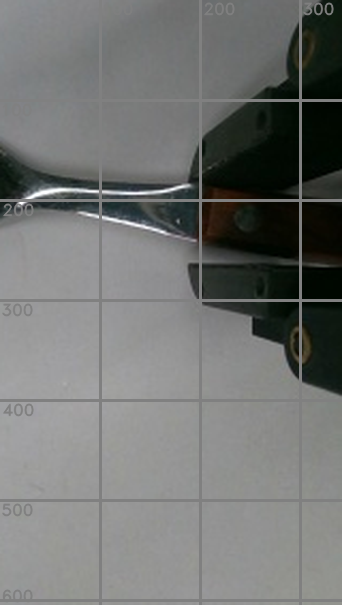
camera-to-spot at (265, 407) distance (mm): 110
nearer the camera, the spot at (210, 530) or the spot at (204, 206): spot at (204, 206)
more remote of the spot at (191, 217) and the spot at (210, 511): spot at (210, 511)
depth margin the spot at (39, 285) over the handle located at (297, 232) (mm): 30
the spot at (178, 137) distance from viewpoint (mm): 107
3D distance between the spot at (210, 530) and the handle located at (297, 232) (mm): 76
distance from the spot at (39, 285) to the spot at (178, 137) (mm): 48
